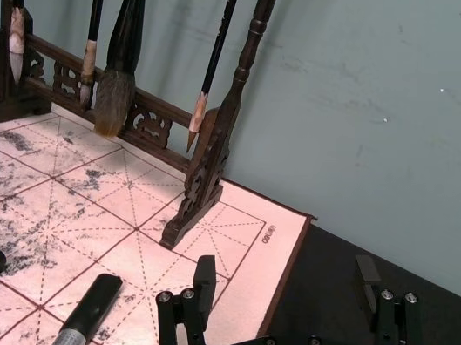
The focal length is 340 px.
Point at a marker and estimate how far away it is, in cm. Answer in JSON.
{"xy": [76, 332], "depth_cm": 20.7}
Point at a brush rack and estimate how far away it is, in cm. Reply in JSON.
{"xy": [152, 118], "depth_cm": 33.5}
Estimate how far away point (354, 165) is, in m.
0.404
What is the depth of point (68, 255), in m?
0.268
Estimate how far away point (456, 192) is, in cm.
38.1
